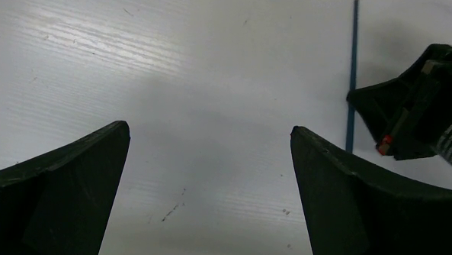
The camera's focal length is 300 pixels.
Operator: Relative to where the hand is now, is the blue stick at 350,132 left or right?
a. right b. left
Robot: a
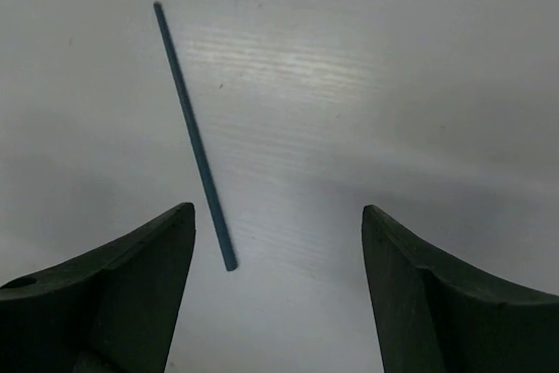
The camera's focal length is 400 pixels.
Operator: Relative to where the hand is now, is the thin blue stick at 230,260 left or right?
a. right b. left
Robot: b
